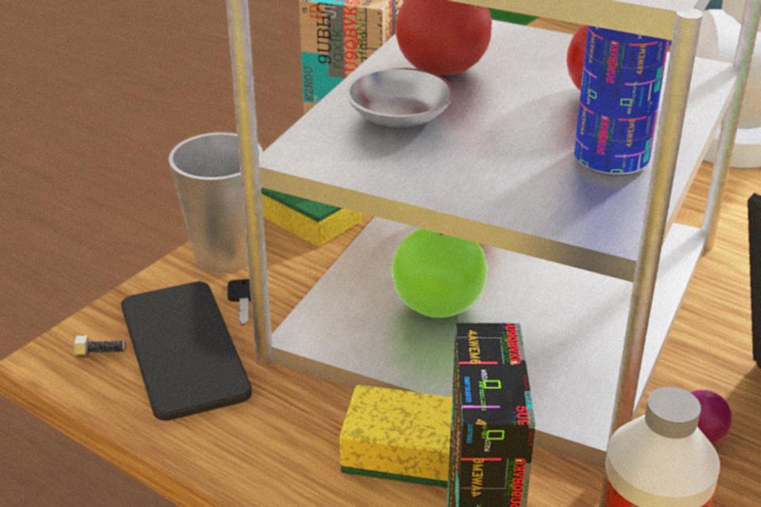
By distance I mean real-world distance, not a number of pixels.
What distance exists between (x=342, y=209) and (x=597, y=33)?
1.186ft

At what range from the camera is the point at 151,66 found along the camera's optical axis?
273.2 centimetres

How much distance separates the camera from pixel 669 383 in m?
0.868

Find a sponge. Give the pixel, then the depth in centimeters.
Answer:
(397, 436), 76.8 centimeters

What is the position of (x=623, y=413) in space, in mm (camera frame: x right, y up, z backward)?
(163, -107, -750)

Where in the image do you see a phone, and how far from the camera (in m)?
[185,351], 0.886 m

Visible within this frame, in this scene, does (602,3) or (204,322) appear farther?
(204,322)

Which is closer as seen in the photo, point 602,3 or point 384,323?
point 602,3

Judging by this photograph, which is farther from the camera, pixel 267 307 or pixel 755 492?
pixel 267 307

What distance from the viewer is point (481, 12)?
0.867m

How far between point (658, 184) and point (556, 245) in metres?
0.087

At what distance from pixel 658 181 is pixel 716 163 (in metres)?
0.347

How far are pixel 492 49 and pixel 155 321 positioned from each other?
0.360 m

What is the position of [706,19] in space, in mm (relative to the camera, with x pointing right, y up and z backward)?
(322, 231, -1105)

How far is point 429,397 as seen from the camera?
80.1 cm

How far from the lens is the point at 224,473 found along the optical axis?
0.790m

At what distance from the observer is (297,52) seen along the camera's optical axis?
279.6cm

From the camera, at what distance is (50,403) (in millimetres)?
852

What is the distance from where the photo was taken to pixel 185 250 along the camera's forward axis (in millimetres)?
1015
